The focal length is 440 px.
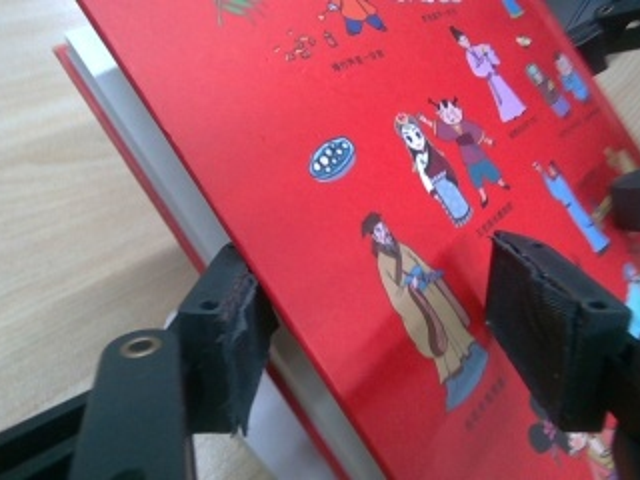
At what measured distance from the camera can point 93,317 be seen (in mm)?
164

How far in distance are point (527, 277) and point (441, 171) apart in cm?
3.5

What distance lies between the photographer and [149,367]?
0.06m

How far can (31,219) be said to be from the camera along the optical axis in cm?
18.3

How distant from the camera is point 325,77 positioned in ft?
0.32

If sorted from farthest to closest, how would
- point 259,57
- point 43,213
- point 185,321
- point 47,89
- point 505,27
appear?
point 47,89 > point 43,213 > point 505,27 > point 259,57 > point 185,321

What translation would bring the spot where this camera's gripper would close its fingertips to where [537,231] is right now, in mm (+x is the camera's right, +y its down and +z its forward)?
(46, -10, 4)

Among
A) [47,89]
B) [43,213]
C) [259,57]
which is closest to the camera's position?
[259,57]

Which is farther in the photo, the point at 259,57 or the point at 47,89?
the point at 47,89

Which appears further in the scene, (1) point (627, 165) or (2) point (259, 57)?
(1) point (627, 165)

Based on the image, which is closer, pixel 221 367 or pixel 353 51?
pixel 221 367

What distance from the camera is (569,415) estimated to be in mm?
69

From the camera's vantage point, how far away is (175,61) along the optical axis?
8.4 centimetres

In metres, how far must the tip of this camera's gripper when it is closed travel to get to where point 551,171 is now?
0.07

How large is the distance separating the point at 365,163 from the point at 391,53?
0.129ft

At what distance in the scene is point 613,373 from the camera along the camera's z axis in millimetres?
63

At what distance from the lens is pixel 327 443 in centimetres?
8.8

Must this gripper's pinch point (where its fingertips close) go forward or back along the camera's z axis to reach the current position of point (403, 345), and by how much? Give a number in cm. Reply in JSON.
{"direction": "back", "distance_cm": 3.0}

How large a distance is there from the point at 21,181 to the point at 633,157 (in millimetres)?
260

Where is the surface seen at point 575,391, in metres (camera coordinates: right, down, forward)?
(0.041, 0.024, 0.067)

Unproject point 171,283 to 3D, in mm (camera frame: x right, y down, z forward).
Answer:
(-60, 17, 178)

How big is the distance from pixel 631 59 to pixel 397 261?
0.46m

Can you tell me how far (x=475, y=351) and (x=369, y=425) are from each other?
0.03 metres

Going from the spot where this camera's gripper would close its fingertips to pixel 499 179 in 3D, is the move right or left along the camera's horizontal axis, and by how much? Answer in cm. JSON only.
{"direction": "right", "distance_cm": 3.5}

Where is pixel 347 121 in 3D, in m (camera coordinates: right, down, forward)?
(0.006, -0.027, 0.097)

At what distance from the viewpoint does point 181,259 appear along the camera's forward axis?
0.606 feet
